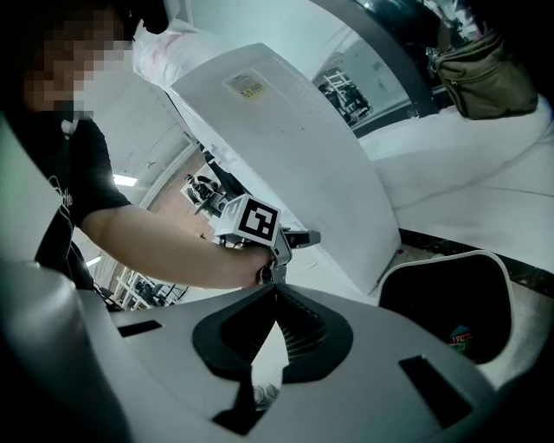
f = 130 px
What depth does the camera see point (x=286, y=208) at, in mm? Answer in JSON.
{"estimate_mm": 259}

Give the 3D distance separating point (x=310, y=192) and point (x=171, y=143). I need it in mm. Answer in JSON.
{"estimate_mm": 3772}

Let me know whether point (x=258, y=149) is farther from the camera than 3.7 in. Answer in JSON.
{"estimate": true}

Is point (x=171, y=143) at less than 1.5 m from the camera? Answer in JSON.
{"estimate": false}

